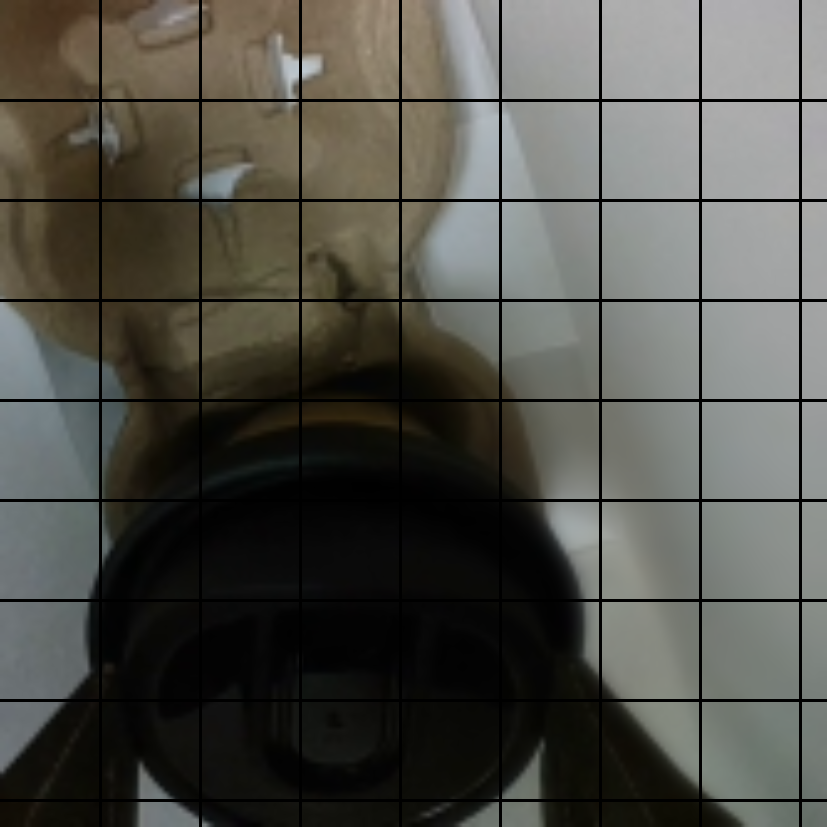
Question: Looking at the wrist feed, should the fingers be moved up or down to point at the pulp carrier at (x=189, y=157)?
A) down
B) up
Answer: B) up

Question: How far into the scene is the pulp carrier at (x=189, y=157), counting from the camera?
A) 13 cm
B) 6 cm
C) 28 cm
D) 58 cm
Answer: A) 13 cm

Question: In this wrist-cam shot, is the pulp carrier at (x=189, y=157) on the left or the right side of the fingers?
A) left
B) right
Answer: A) left

